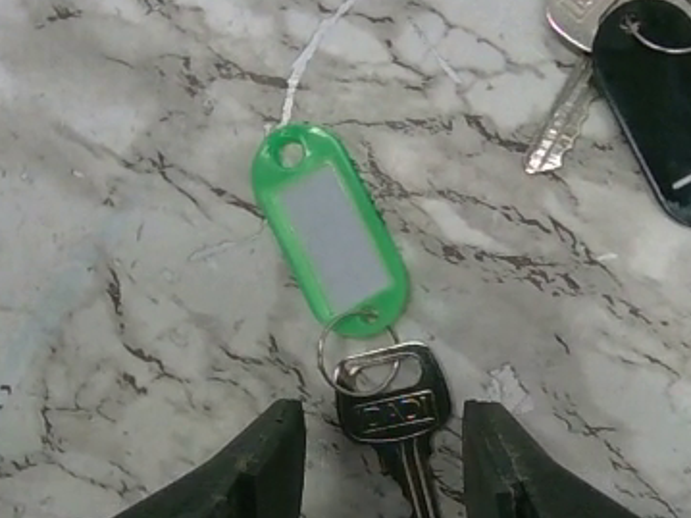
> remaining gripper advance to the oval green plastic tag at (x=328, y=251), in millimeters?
35 millimeters.
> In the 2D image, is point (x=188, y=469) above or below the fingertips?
Below.
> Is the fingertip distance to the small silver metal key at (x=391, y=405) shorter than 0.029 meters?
Yes.
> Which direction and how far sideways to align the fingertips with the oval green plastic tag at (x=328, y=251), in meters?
Left: 0.012 meters.
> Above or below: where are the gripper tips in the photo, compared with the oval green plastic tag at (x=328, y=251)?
Below.
